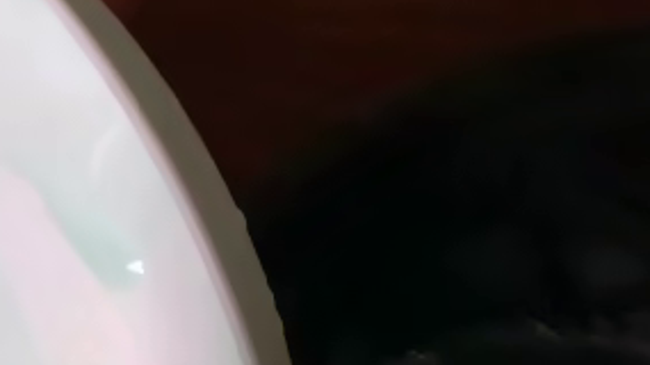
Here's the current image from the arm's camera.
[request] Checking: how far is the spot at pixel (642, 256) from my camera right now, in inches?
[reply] 8.8 in
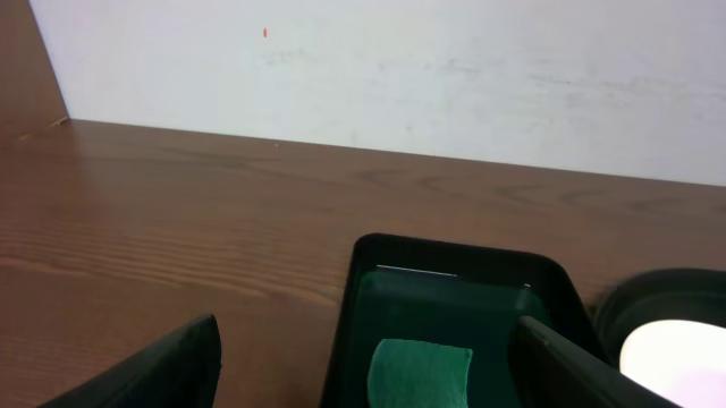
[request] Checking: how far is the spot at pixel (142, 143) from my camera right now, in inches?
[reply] 22.1 in
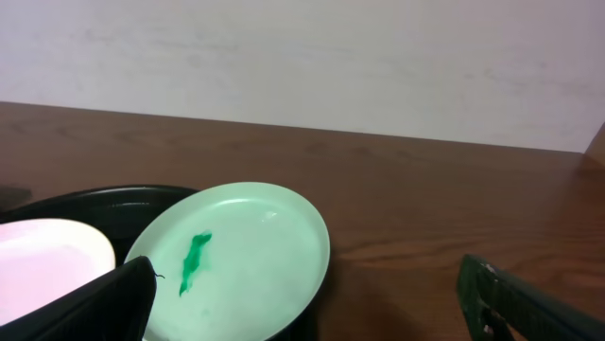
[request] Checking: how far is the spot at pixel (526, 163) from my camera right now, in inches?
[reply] 21.4 in
